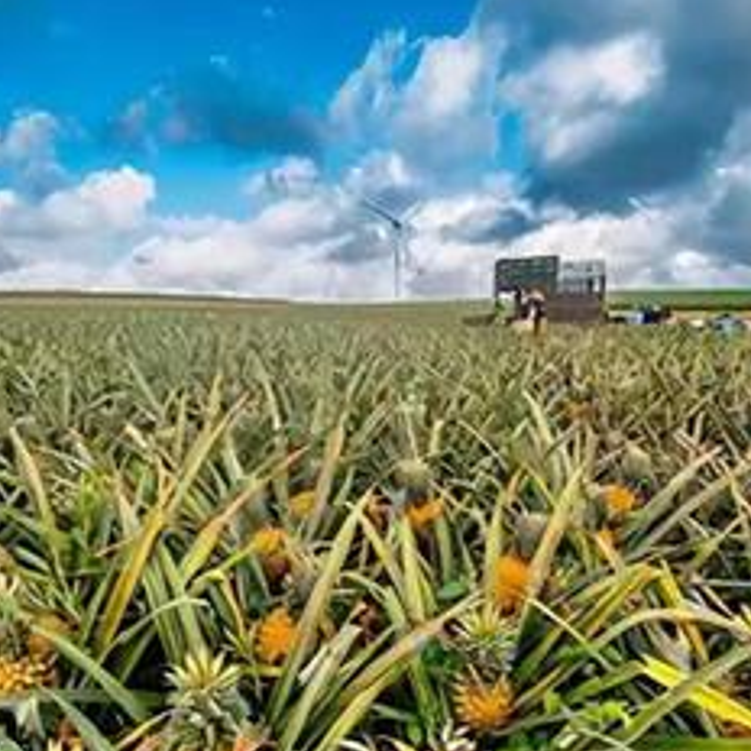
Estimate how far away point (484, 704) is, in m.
1.091
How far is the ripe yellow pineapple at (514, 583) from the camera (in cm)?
127.8
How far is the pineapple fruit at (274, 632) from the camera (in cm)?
118.8
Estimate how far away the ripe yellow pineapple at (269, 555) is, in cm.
145.3
